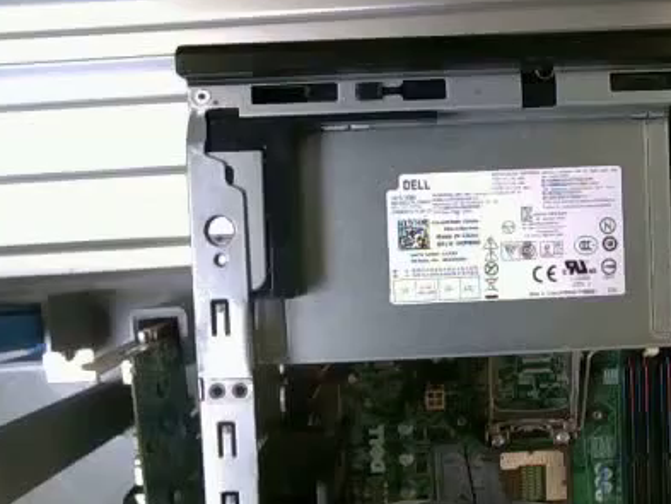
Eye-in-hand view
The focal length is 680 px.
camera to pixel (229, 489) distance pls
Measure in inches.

8.3

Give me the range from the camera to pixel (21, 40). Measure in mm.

402

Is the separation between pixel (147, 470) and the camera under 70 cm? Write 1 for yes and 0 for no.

1

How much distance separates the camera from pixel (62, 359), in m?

0.269

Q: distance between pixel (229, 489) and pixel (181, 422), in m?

0.143

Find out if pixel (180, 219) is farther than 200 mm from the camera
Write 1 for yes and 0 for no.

1

